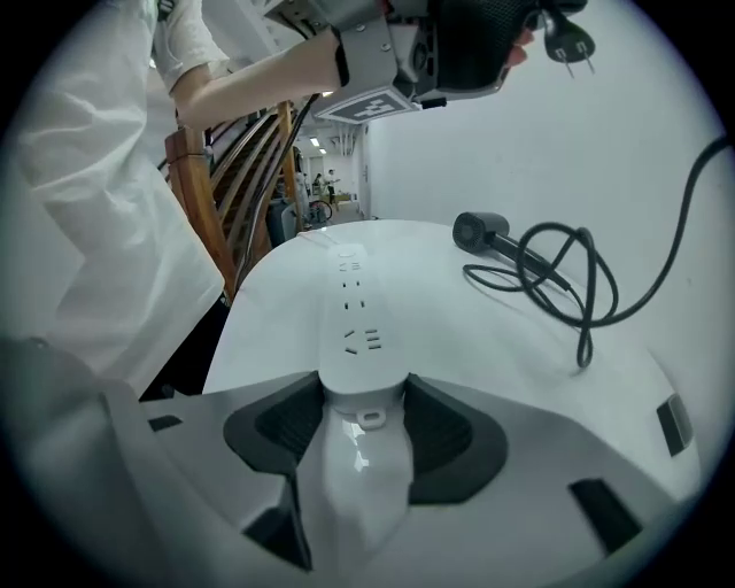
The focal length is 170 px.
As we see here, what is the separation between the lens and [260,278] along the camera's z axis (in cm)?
23.0

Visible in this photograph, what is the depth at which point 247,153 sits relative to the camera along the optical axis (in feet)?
3.824

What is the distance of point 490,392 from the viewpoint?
0.098m

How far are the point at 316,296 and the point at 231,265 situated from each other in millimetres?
1333

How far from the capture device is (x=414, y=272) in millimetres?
236

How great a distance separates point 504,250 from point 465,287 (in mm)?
140

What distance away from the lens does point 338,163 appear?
135.13 inches

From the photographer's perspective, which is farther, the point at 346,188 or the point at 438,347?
the point at 346,188

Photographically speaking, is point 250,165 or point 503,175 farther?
point 250,165

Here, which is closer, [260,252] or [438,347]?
[438,347]

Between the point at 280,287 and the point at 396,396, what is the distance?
189 mm

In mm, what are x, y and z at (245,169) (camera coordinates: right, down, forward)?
(-1072, -1065, 1132)

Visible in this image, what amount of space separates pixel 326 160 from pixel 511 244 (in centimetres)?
448.7

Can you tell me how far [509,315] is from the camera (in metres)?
0.159

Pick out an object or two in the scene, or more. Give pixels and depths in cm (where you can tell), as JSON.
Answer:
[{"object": "power strip", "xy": [356, 309], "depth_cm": 11.6}, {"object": "plug", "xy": [563, 32]}]

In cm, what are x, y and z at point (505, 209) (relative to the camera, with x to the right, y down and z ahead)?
(37.6, -22.4, 37.4)

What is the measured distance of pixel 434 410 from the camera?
0.065 m

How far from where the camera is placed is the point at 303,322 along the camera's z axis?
0.531ft
